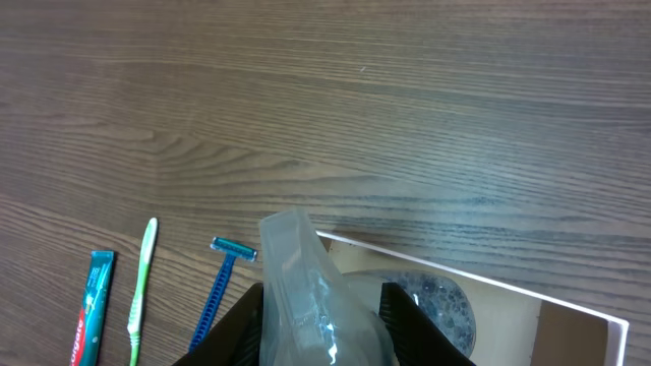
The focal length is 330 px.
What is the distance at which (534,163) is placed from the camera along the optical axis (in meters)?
0.286

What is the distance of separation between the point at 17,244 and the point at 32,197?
59 mm

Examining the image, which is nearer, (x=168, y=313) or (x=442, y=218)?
(x=442, y=218)

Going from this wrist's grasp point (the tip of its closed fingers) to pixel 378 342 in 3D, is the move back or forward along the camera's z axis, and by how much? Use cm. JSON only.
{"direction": "back", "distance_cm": 1.7}

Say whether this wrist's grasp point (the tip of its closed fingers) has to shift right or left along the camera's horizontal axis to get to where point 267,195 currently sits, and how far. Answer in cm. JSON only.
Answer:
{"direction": "left", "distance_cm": 5.7}

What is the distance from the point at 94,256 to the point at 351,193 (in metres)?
0.298

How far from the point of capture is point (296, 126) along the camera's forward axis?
0.346 m

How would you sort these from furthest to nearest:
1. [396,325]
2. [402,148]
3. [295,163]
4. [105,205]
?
[105,205], [295,163], [402,148], [396,325]

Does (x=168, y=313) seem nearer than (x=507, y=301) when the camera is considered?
No

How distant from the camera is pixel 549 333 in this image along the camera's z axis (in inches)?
10.21

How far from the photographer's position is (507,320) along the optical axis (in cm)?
26.9

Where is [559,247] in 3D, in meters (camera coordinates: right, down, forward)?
(0.196, 0.055, 0.270)

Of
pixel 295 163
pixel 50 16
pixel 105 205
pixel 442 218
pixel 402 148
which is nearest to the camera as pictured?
pixel 442 218

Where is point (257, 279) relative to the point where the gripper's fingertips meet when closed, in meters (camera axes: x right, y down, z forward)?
(-0.064, 0.061, 0.231)

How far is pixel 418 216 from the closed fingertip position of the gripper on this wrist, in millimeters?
224

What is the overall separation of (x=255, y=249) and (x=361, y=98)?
18.7 cm

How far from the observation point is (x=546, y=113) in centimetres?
29.1

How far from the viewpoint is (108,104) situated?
41.4 centimetres

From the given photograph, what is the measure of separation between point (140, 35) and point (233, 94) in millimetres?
169

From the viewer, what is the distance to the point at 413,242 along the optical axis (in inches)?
11.72

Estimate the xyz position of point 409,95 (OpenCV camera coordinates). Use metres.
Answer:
(0.085, -0.085, 0.324)

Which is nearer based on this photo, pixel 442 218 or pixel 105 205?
pixel 442 218

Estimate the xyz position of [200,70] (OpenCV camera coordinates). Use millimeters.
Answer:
(-144, -132, 389)

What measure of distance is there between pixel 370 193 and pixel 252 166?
5.03 inches

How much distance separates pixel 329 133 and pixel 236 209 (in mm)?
125

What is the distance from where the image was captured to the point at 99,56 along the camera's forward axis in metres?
0.433

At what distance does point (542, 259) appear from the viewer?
0.271 meters
